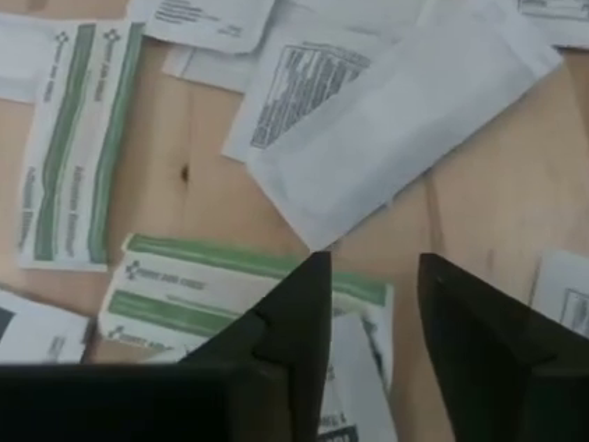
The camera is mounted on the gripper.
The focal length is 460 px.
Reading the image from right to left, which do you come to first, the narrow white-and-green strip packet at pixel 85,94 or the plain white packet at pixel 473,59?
the plain white packet

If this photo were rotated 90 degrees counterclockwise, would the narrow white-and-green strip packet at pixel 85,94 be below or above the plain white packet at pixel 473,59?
below

